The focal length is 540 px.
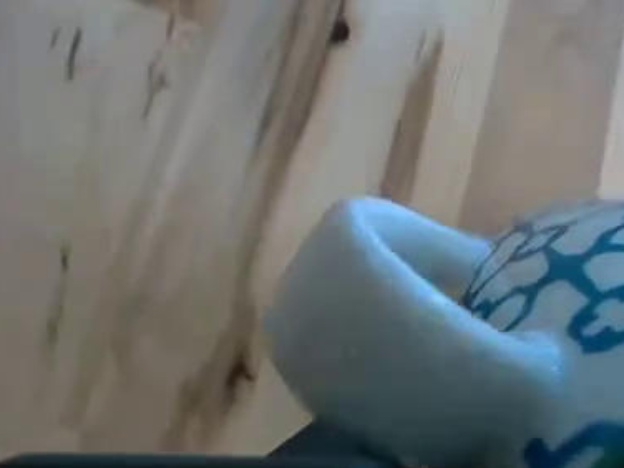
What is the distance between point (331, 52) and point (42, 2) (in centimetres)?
8.0

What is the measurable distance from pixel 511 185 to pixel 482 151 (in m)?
0.014

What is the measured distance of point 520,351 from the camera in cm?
6.3

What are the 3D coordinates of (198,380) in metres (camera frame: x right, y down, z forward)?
(-0.030, 0.039, 0.148)

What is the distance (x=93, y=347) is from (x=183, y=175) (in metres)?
0.051

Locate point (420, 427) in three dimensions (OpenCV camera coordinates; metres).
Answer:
(0.013, 0.024, 0.063)

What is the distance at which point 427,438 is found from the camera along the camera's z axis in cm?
6.4

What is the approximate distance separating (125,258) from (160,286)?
1.2 cm

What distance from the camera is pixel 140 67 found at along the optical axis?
6.37 inches

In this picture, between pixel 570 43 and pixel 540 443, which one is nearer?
pixel 540 443

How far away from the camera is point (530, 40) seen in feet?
0.583

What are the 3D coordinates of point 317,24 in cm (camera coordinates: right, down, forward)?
(0.2, -6.4, 16.9)

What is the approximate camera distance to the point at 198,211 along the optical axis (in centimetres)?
15.6

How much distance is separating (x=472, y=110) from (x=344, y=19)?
0.049 m

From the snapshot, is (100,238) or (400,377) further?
(100,238)

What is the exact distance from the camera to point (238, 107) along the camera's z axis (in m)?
0.162

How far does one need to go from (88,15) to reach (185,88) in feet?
0.107

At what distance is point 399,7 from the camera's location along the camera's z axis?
0.174m

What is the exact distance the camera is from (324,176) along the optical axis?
0.528 feet

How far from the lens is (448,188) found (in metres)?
0.164

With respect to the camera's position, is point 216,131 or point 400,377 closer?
point 400,377
